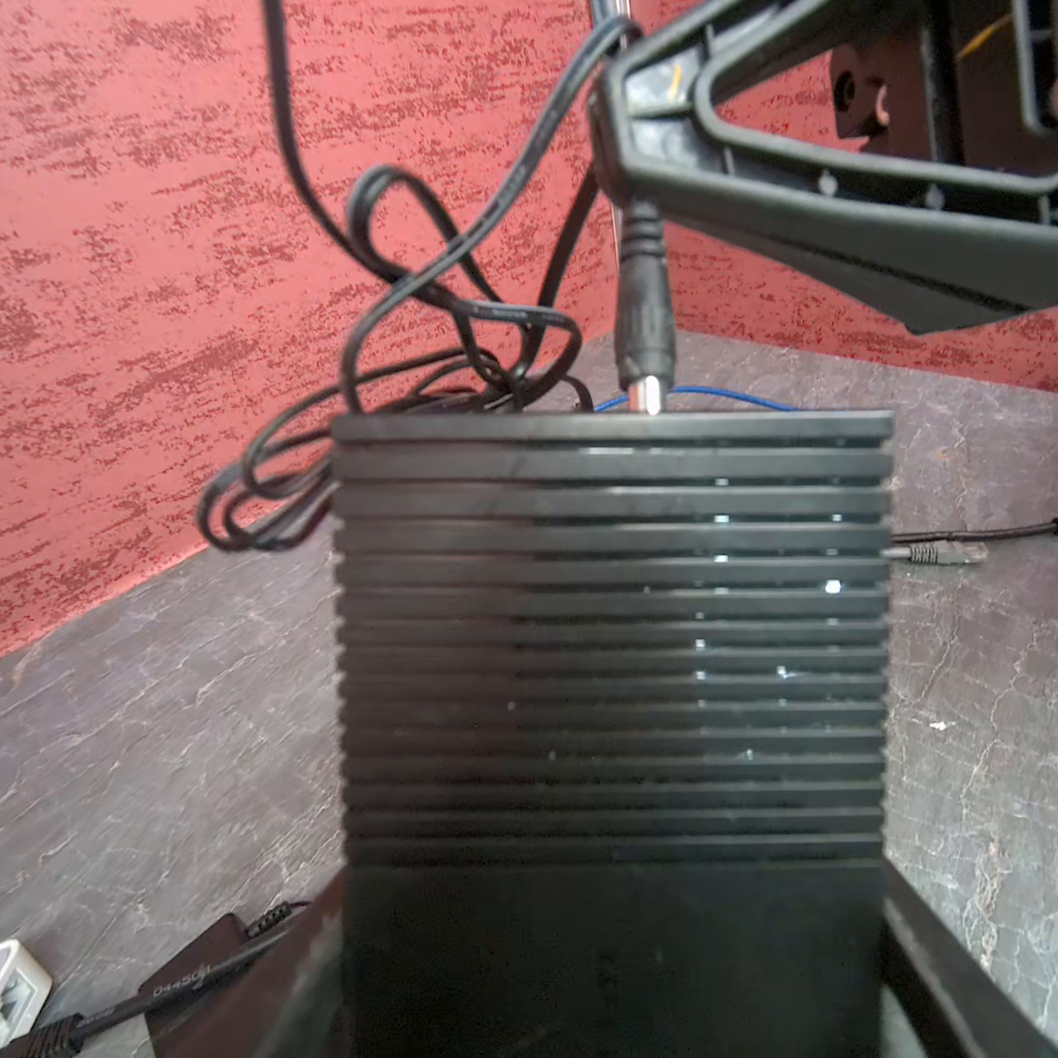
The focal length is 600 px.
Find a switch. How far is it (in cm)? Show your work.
Pixel: (611, 638)
Edges: (342, 733), (885, 733)
Size in pixels = 885 - 342 = 543 px
True size ≈ 6.3 cm
Distance from the camera = focal length × true size / size in pixels = 600 × 6.3 / 543 = 7.0 cm
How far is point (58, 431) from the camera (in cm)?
43.4
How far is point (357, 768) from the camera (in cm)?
7.0
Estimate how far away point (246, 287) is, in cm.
49.6
